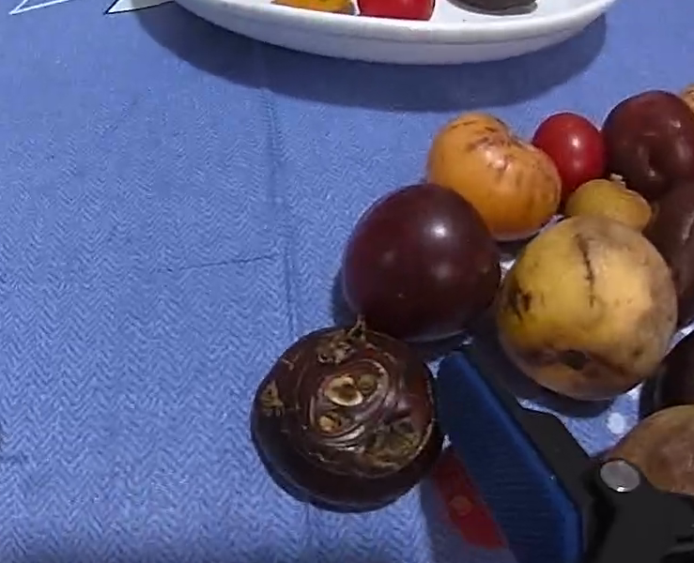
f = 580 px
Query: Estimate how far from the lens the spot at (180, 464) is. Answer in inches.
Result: Approx. 5.1 in
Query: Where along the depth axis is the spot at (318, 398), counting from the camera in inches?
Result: Approx. 4.8 in
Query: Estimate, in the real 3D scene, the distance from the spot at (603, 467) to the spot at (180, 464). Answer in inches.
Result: Approx. 3.7 in
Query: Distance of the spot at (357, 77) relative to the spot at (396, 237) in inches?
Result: Approx. 4.3 in
